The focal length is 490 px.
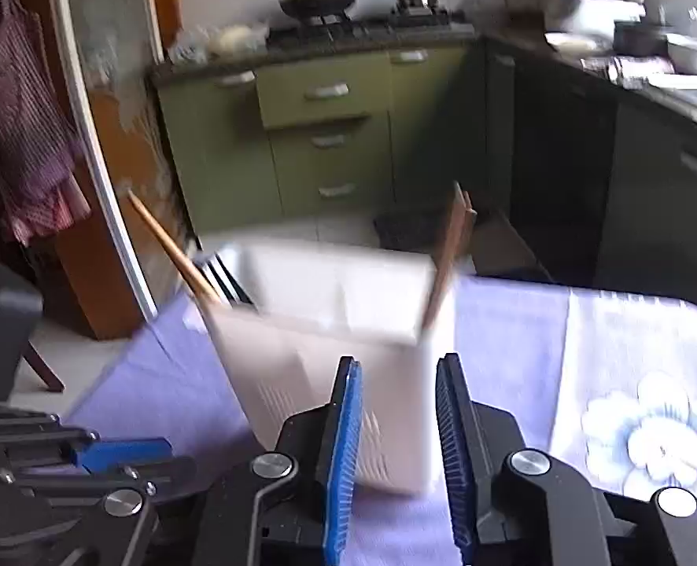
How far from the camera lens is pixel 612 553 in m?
0.06

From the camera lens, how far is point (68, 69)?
1.03m

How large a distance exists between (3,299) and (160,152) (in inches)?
72.03

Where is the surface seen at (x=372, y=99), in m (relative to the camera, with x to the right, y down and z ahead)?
(0.080, -0.666, 1.673)

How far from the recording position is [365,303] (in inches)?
11.45

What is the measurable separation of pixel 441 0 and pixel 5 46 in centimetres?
190.5

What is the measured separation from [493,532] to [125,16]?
1870 mm

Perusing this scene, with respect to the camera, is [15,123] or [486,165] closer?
[15,123]

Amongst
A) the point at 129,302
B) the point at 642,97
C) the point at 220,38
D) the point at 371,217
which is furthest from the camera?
the point at 371,217

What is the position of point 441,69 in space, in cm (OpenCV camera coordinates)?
(34.4, -81.0, 169.0)

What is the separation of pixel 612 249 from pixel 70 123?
150.7 centimetres

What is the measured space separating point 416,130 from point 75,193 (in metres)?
1.28

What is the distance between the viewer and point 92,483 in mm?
172

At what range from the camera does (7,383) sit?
0.13 m

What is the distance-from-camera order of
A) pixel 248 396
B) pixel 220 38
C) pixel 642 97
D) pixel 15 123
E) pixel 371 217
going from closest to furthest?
pixel 248 396 < pixel 642 97 < pixel 15 123 < pixel 220 38 < pixel 371 217

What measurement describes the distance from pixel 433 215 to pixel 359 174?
0.37 m

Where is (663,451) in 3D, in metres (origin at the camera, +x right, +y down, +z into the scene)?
(0.236, 0.134, 0.297)

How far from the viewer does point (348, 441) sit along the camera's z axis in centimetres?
9.7

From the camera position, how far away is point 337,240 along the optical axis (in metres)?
2.02

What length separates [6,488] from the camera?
0.446ft

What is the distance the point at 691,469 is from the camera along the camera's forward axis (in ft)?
0.91

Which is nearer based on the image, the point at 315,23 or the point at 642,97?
the point at 642,97

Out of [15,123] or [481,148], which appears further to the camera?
[481,148]
